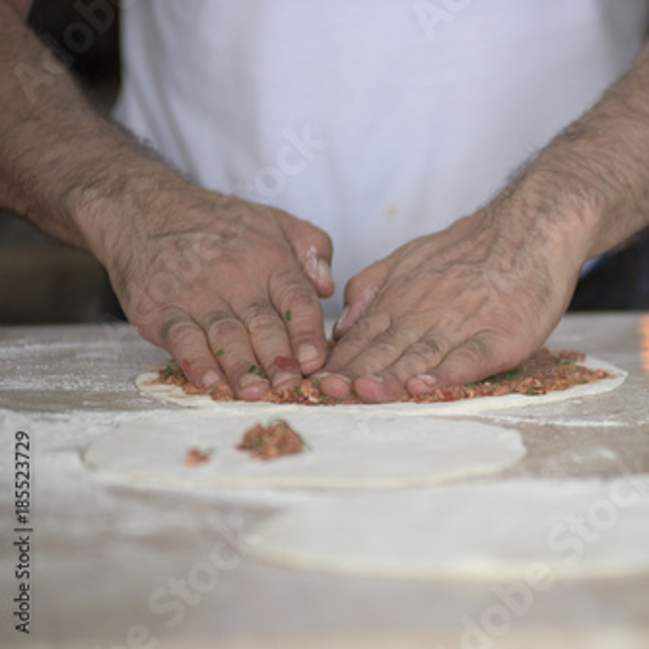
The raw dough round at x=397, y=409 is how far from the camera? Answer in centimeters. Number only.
79.8
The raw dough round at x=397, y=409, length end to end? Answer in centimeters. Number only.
25.5
